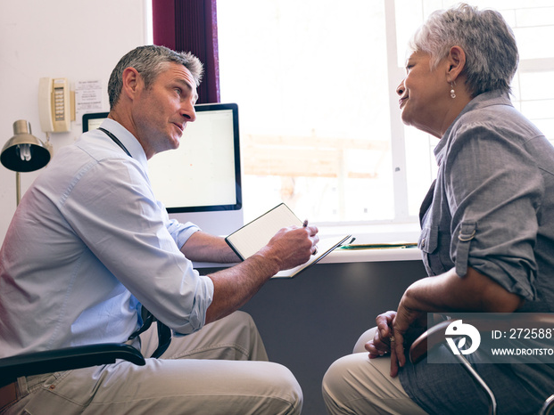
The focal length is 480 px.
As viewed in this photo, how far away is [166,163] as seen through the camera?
6.40 ft

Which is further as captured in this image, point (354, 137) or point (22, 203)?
point (354, 137)

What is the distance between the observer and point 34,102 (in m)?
2.37

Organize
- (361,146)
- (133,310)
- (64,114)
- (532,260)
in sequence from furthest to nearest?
(361,146) → (64,114) → (133,310) → (532,260)

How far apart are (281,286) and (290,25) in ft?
4.98

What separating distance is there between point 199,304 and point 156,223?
0.63 feet

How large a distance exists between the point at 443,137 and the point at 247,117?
179 cm

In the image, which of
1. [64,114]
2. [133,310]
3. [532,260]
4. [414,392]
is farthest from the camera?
[64,114]

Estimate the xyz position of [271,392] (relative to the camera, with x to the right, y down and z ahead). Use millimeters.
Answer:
(-11, 374, 970)

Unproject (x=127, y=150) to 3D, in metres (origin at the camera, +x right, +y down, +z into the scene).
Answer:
(-0.40, -0.15, 1.29)

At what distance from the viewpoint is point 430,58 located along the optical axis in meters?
1.14

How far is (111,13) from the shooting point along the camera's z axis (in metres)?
2.37

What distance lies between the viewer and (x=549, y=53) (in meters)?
2.49

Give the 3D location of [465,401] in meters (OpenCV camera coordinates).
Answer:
(0.36, 0.37, 0.90)

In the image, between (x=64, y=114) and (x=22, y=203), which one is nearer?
(x=22, y=203)

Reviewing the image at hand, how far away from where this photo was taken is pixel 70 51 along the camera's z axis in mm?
2370

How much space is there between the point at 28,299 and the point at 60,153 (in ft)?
1.08

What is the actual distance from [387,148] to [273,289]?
3.51ft

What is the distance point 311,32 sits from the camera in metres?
2.71

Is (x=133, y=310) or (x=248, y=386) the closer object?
(x=248, y=386)

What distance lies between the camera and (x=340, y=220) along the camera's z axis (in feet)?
8.66

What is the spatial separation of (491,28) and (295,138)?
1.75 meters

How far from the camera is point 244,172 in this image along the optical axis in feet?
9.11
